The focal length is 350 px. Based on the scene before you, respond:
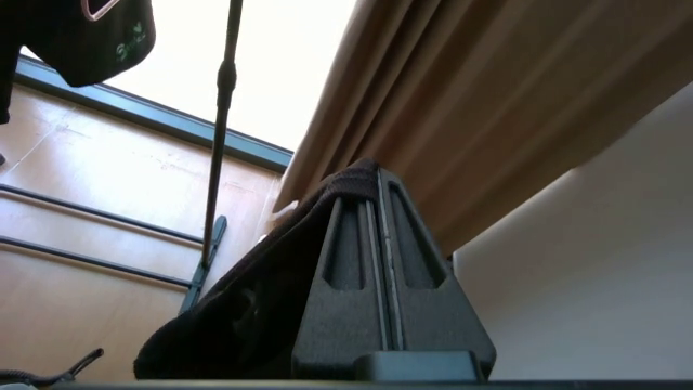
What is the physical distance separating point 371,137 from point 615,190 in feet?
2.217

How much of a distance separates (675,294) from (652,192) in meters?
0.227

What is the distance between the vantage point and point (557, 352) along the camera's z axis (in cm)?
89.7

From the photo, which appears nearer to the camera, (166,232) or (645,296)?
(645,296)

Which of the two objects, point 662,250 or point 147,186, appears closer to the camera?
point 662,250

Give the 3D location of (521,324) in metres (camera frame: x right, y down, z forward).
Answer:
(0.522, 0.374, 1.019)

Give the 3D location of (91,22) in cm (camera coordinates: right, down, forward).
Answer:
(-57.9, -40.2, 79.7)

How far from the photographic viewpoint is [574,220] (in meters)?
0.953

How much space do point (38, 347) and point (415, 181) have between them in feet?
4.009

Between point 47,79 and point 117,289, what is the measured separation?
0.881 metres

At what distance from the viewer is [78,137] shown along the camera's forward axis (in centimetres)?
128.7

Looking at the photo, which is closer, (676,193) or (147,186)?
(676,193)

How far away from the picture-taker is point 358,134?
1154mm

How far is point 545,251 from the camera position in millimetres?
1011

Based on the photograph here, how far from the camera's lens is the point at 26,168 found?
1163 millimetres

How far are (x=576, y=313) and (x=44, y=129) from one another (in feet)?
5.891

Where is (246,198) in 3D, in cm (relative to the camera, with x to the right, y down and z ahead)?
(-39.4, 0.9, 142.7)

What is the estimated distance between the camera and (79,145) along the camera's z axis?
4.169 feet

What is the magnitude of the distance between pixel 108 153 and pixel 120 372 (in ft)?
2.539

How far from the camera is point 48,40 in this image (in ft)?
2.533

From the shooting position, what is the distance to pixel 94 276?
1.062 metres
